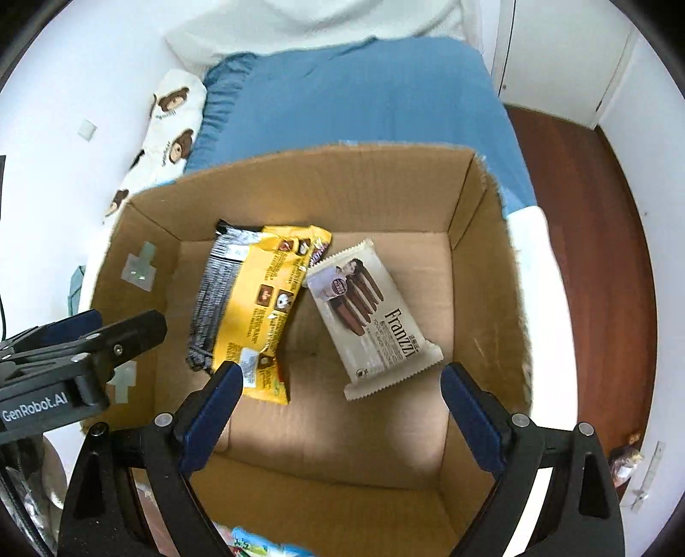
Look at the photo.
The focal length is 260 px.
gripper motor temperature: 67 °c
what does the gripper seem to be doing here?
picking or packing snacks in a box
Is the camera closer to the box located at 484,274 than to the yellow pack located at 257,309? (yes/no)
Yes
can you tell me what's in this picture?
a black gripper with blue pads is held over an open cardboard box with a few snack packs in it, with a bed with blue bedding behind it.
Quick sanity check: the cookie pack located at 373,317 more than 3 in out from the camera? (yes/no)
Yes
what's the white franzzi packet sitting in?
it's inside the open cardboard box.
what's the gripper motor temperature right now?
the gripper motor is at 67 °c.
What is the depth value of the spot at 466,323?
I'd estimate 7.3 in.
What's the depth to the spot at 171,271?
Depth: 11.0 in.
